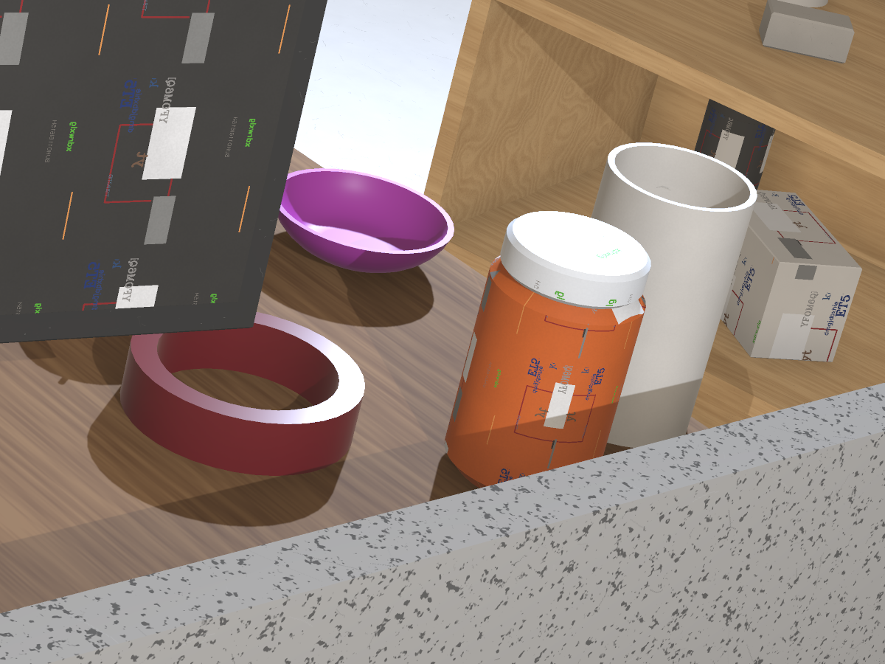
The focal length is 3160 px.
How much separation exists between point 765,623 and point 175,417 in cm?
43.1

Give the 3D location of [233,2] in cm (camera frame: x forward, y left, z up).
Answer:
(105.6, 7.0, 11.0)

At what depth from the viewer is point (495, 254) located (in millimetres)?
2315

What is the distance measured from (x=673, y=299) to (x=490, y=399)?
0.103 m

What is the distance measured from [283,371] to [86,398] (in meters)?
0.091

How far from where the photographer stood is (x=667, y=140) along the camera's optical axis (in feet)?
8.333

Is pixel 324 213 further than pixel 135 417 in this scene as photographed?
Yes

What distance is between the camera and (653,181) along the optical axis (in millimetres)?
1368

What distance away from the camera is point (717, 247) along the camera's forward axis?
4.330 ft

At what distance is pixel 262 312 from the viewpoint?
1390 millimetres

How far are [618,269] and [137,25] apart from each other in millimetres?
281

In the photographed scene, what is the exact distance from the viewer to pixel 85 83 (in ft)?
3.419

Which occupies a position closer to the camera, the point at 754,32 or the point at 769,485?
the point at 769,485

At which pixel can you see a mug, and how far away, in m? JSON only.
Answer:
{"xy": [684, 278], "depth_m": 1.321}

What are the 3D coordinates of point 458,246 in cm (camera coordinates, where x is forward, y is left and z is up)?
(231.3, -1.2, 6.2)

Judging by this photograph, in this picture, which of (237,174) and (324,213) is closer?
(237,174)

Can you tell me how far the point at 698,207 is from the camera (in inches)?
51.52

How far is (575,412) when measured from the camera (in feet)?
4.155
